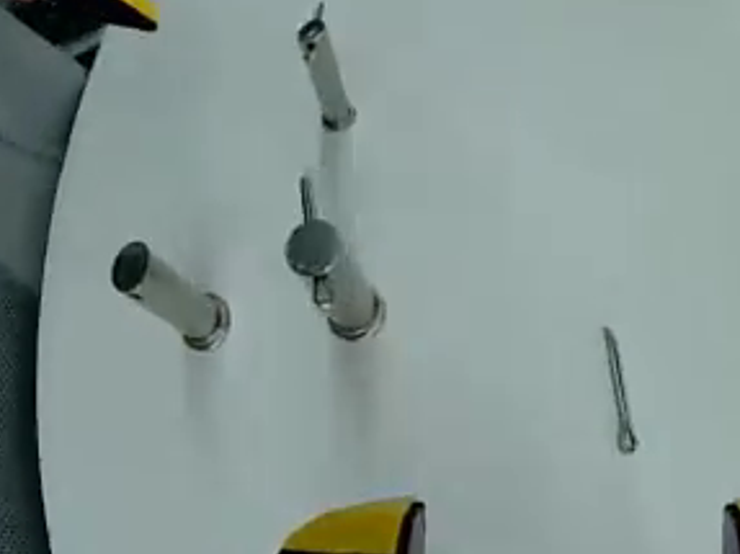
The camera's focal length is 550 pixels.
Query: How far does the camera sit from pixel (723, 215)? Reply in plain English.
Result: The distance from the camera to pixel (723, 215) is 21.7 centimeters.
Query: distance camera pixel (501, 243)
Reply in plain English.
Result: Pixel (501, 243) sits 23.4 centimeters from the camera.
Query: How much distance separates the camera from pixel (357, 550)? Reply in plain English.
Result: The camera is separated from pixel (357, 550) by 9.0 centimeters.
